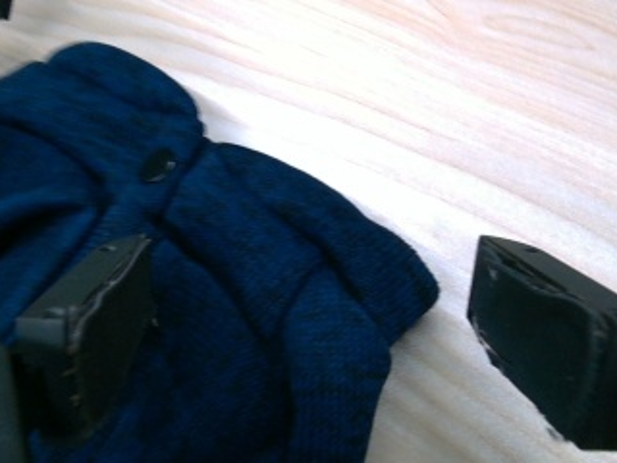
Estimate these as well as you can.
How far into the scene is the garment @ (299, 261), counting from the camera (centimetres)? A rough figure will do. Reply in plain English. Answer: Depth: 10 cm.
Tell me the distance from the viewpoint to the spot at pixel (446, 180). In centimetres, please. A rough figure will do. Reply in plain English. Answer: 14 cm, roughly.
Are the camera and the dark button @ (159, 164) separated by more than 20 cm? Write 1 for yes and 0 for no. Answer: 0
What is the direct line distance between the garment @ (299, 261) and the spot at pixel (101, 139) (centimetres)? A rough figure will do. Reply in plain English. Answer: It comes to 8 cm.
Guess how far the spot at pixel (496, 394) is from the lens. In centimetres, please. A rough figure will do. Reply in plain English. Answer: 12 cm, roughly.
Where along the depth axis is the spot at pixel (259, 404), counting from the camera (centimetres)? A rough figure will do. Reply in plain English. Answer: 10 cm from the camera.
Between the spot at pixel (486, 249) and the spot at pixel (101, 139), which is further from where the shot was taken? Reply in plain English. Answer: Farther: the spot at pixel (101, 139)
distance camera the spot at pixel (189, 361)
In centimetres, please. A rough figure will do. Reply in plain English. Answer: About 9 cm.
